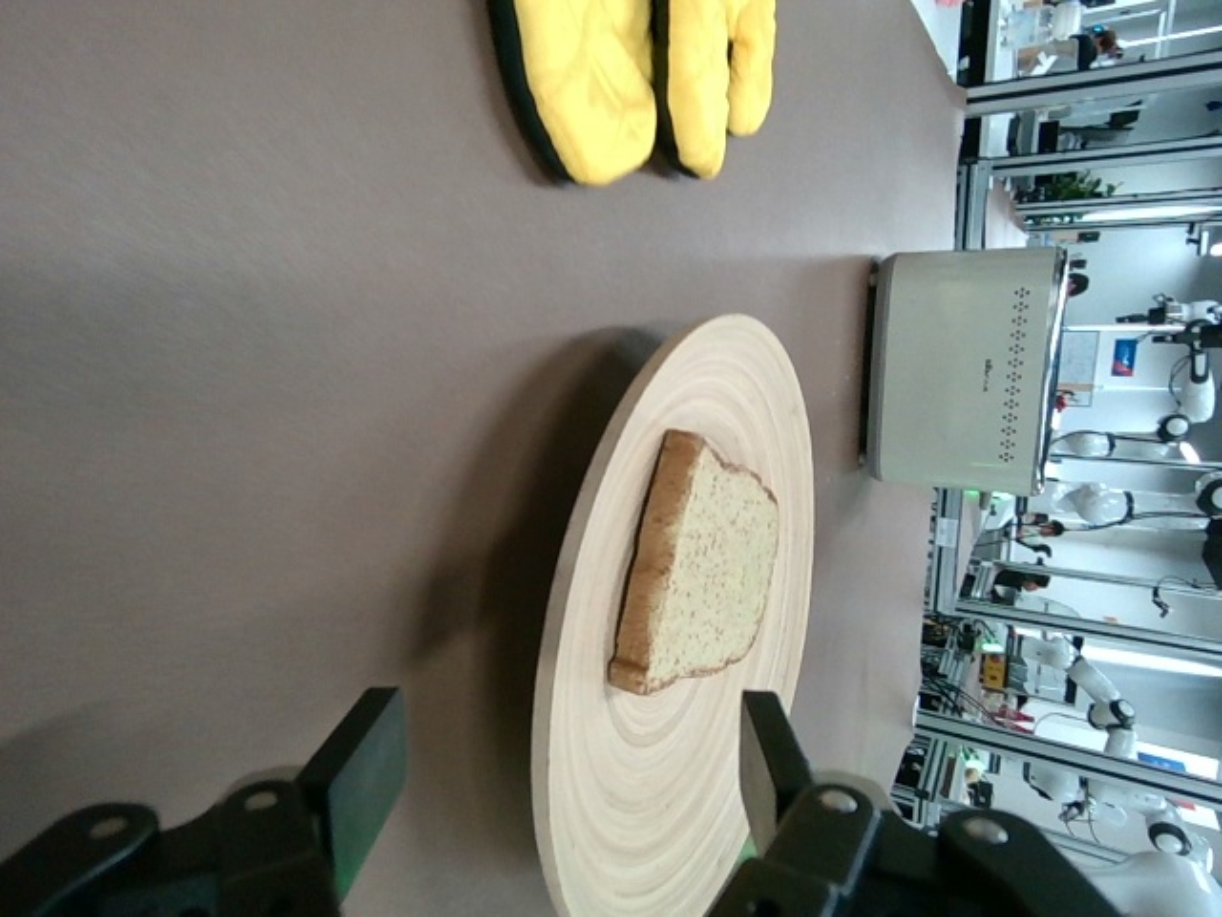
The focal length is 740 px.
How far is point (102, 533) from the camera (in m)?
0.157
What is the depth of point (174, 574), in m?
0.172
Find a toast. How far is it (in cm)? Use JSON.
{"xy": [701, 566], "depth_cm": 35.2}
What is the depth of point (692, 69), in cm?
31.0
